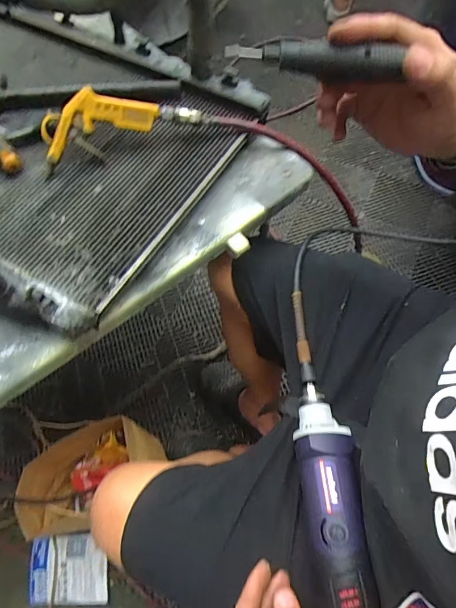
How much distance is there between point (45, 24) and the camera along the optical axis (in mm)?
606

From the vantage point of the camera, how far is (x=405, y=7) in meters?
1.895

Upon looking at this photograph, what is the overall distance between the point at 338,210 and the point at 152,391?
0.700m

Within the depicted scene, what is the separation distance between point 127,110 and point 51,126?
3.92 inches

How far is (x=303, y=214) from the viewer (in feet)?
2.063

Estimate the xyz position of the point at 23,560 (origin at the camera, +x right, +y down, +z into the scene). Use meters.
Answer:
(-0.490, 0.613, 0.899)

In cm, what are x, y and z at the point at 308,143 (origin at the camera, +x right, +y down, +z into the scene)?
(11.8, -23.4, 54.8)

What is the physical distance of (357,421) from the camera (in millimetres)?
423

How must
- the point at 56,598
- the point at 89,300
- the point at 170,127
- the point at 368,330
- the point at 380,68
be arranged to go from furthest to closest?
the point at 56,598 > the point at 170,127 > the point at 368,330 > the point at 89,300 > the point at 380,68

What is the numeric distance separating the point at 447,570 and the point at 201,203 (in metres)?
0.449

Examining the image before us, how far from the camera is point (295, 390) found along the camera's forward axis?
1.562 feet

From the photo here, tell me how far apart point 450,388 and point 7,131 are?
59.8 centimetres

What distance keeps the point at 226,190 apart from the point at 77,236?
20.9 cm

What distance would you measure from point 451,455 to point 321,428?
0.501 ft

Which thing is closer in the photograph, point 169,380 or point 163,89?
point 163,89

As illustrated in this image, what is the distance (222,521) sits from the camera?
410mm

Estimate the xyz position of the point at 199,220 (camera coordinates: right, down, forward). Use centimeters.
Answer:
(-3.8, -11.3, 51.0)

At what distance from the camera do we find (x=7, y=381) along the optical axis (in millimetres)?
422

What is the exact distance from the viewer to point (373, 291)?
489mm

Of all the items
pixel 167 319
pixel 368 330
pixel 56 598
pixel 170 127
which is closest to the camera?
pixel 368 330

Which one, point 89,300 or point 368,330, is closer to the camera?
point 89,300

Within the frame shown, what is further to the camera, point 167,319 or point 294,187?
point 167,319

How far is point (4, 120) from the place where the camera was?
20.36 inches
